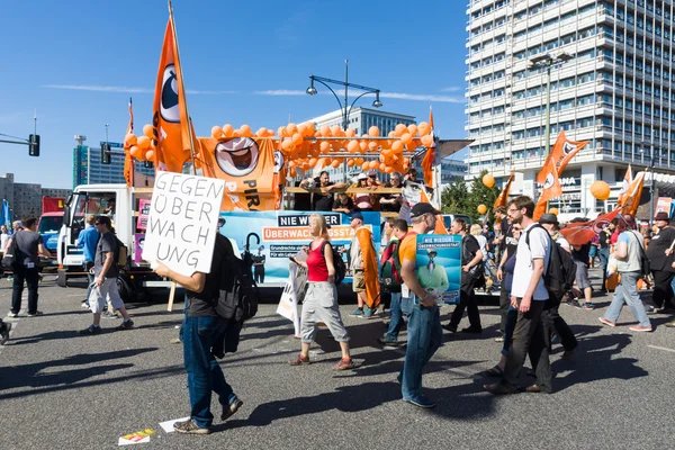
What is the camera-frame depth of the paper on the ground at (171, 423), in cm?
425.0
